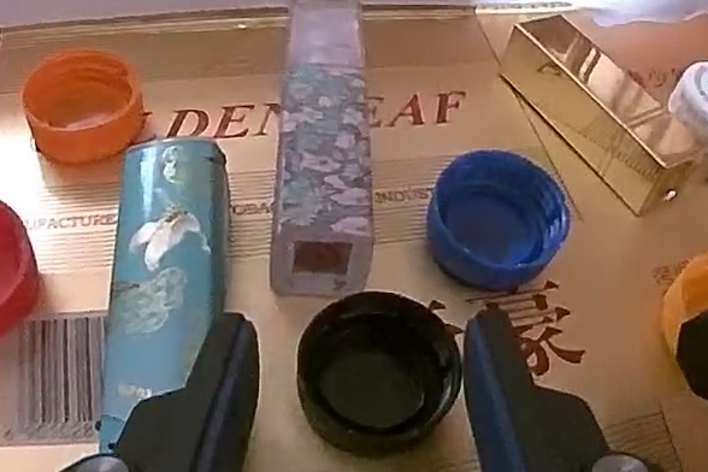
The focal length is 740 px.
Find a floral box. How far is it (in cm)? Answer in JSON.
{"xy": [326, 169], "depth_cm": 14.9}
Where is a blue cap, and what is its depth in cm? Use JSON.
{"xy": [497, 219], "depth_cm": 16.3}
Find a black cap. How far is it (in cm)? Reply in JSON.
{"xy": [381, 373], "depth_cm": 13.6}
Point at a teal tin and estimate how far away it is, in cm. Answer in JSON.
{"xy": [164, 265], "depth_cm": 13.6}
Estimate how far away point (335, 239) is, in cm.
14.0
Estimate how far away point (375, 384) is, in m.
0.134
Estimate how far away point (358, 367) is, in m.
0.136
